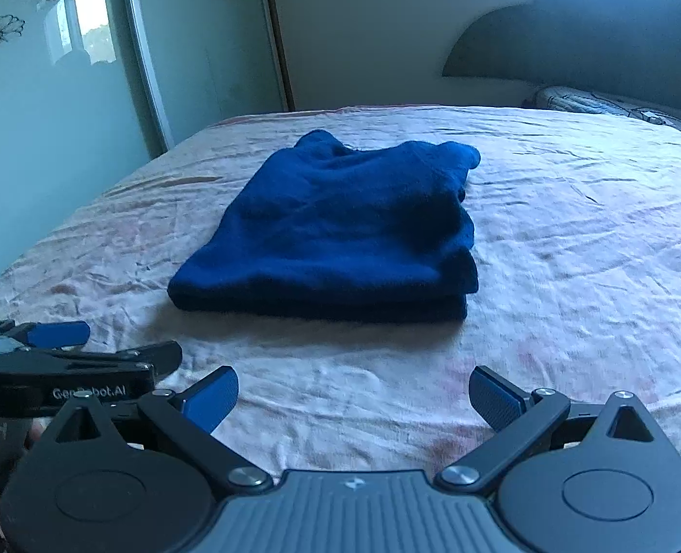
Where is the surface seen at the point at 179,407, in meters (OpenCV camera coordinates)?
(-0.044, 0.035, 0.087)

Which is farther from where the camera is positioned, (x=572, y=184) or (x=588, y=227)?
(x=572, y=184)

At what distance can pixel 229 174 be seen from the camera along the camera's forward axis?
1.584ft

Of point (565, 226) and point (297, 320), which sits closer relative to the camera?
point (297, 320)

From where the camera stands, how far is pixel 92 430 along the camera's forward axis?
0.07 metres

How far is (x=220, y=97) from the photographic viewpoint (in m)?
1.22

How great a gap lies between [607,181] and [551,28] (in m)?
1.23

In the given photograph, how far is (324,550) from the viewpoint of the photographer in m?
0.04

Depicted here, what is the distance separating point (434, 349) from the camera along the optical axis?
187 mm

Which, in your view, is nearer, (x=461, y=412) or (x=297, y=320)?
(x=461, y=412)

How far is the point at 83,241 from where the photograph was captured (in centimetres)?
39.7

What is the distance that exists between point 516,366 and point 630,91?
1597 millimetres

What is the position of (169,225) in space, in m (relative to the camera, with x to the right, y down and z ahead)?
(-0.194, -0.058, 0.378)

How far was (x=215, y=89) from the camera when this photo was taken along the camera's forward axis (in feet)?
3.86

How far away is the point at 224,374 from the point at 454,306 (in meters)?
0.13

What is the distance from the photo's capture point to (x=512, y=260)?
9.28 inches

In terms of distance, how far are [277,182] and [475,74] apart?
4.428ft
